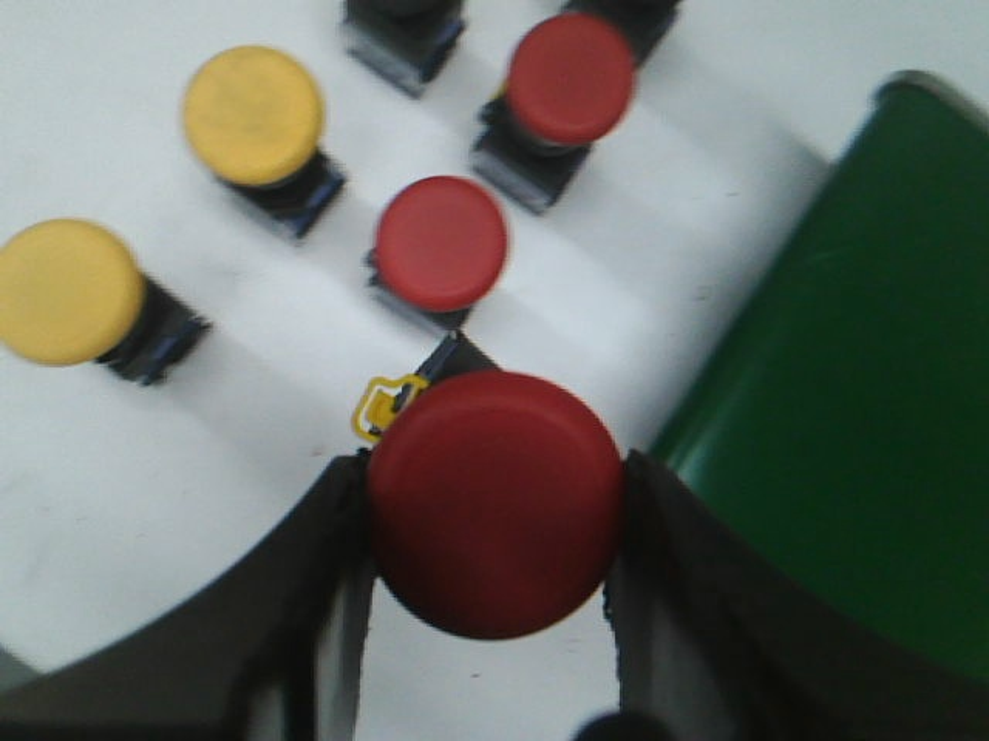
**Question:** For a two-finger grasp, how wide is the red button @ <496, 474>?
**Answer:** 3.8cm

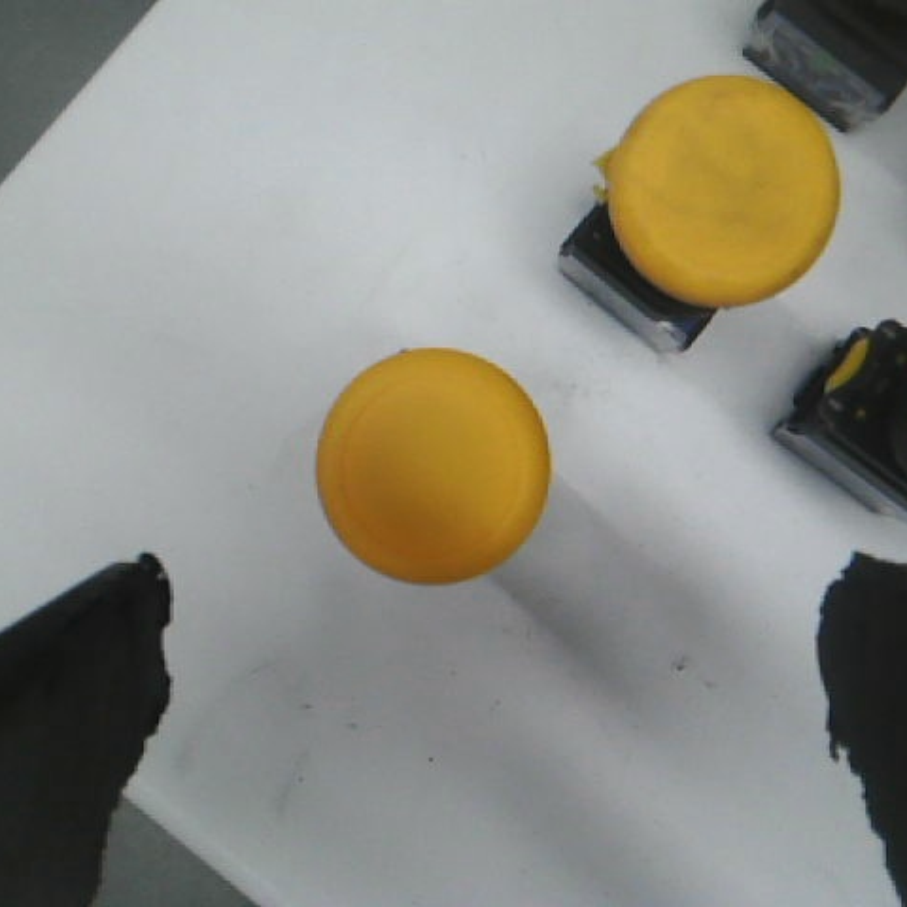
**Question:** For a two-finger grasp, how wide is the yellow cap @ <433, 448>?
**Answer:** 3.7cm

